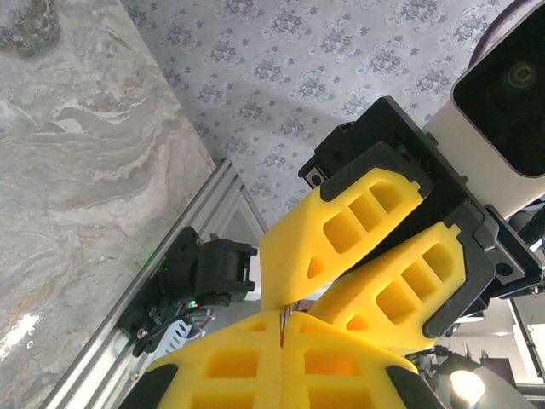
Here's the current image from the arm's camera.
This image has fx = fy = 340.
Estimate the real-world distance between the point at (328, 95) and the point at (39, 208).
[a] 91.6 cm [b] 341.6 cm [c] 47.4 cm [d] 176.9 cm
c

Need the closer of the point at (272, 244) and the point at (62, 124) to the camera.
[a] the point at (62, 124) [b] the point at (272, 244)
b

Compared with the point at (328, 95), is the point at (39, 208) farther from the camera?
[a] No [b] Yes
a

What depth would a depth sensor at the camera report for the point at (121, 39)?
[a] 103.8 cm [b] 51.8 cm [c] 25.8 cm
b

Please compare the point at (482, 287) and the point at (72, 134) and say which is nearer to the camera.
[a] the point at (72, 134) [b] the point at (482, 287)
b

I'd like to know the distance between the point at (272, 244) and the point at (62, 124).
[a] 41.0 cm [b] 10.1 cm [c] 82.6 cm [d] 20.3 cm
a

The point at (72, 134) from the point at (482, 287), distance?
[a] 4.4 cm [b] 21.0 cm [c] 46.1 cm [d] 9.6 cm
c

